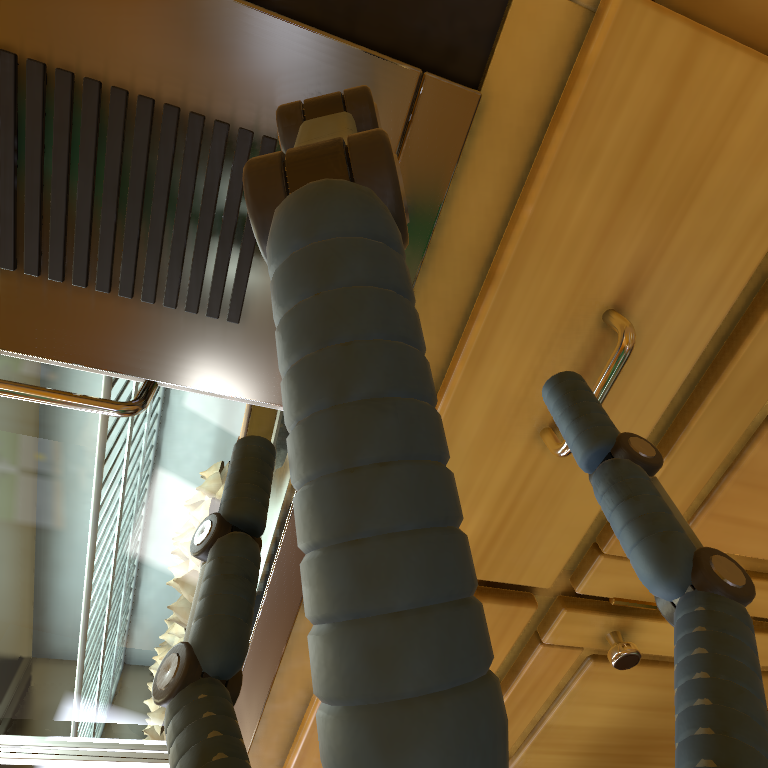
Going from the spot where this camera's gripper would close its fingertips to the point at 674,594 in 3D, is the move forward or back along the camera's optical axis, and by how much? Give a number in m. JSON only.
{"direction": "back", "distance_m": 0.047}

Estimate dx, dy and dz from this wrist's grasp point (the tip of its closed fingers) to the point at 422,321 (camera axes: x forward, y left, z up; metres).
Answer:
(0.188, -0.024, 0.031)

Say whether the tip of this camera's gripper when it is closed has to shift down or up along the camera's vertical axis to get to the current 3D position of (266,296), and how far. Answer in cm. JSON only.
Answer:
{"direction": "up", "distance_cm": 4.2}

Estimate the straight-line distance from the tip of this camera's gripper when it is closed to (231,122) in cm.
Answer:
18.3

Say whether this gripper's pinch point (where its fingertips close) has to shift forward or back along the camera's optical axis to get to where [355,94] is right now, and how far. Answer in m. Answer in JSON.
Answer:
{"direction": "back", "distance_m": 0.080}

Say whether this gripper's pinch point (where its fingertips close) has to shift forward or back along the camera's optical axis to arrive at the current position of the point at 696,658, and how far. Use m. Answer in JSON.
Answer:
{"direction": "back", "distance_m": 0.066}

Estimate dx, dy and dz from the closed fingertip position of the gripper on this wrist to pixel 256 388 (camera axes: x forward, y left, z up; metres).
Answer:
(0.183, 0.087, -0.015)

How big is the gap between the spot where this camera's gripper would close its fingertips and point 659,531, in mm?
93

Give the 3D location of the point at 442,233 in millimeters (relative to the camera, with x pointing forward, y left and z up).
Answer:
(336, -37, 94)

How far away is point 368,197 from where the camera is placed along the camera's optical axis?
0.059 m

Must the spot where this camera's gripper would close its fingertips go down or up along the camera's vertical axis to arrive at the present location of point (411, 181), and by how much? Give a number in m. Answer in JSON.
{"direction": "up", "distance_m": 0.104}

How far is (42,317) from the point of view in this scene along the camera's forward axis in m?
0.318

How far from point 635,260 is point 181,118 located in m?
0.277

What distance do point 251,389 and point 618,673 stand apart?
0.502 m

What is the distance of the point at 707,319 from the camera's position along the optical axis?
1.198 feet

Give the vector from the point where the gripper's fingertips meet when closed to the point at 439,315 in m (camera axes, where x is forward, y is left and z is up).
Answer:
(0.187, -0.036, 0.035)

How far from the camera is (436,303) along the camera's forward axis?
0.358 m

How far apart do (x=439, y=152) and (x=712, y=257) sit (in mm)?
191

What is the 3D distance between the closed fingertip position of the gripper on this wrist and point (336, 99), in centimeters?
9.0

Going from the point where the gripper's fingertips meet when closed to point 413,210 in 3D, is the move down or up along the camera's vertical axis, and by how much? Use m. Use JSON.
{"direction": "up", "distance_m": 0.090}
